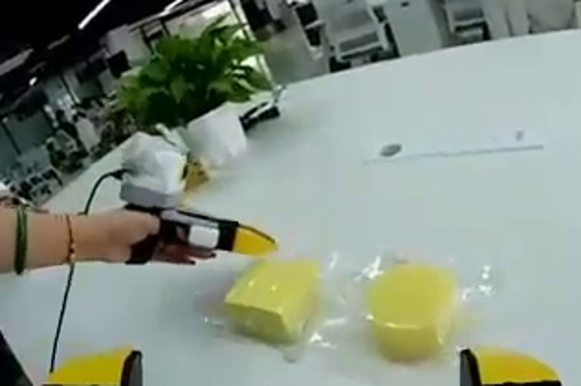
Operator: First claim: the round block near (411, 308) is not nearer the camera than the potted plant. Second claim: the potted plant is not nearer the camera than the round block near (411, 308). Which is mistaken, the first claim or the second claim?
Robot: the first claim
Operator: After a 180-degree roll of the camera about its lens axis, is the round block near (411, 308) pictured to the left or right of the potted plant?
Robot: left
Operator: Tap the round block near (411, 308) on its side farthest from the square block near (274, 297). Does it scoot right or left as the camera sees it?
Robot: left
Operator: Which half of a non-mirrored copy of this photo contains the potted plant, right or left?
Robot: left
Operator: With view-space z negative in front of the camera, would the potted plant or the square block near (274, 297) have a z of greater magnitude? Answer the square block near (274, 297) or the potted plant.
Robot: the potted plant
